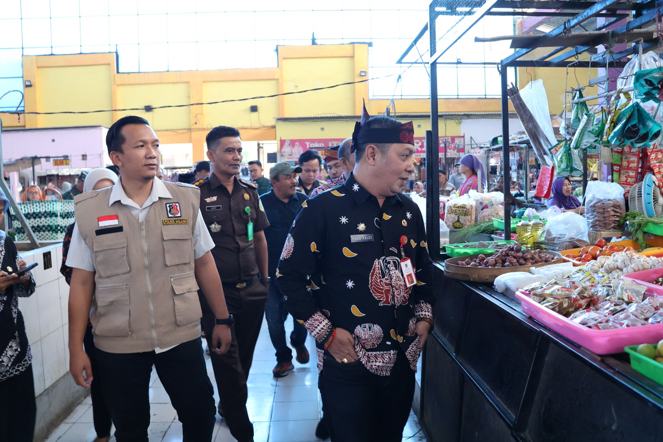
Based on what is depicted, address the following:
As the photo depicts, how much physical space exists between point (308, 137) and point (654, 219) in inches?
760

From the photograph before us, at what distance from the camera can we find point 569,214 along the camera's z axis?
3.48 metres

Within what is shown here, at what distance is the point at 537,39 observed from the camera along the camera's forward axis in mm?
3272

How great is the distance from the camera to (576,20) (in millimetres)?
2771

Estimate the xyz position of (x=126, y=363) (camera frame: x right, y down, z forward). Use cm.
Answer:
(-92, 64, 224)

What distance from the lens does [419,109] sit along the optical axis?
22949mm

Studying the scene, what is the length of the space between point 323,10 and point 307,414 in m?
23.5

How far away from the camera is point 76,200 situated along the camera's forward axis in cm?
228

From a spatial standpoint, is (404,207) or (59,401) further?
(59,401)

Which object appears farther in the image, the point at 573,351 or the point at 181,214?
the point at 181,214

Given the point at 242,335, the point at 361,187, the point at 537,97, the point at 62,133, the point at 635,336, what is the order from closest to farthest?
1. the point at 635,336
2. the point at 361,187
3. the point at 242,335
4. the point at 537,97
5. the point at 62,133

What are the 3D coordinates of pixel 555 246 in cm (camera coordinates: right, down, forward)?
(150, 17, 336)

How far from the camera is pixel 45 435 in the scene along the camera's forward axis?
3.41 metres

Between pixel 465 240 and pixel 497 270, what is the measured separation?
1535 mm

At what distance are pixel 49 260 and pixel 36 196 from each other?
312 inches

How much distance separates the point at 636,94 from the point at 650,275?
105 cm

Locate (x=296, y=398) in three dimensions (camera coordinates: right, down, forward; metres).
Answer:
(-0.28, 1.42, 4.01)

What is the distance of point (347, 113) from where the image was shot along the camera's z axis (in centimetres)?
2320

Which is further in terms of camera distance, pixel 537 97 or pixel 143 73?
pixel 143 73

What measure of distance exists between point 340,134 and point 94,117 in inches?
463

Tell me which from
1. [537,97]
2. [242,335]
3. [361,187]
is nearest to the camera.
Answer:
[361,187]

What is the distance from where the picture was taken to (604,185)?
3.26 metres

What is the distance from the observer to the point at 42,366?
3.45 meters
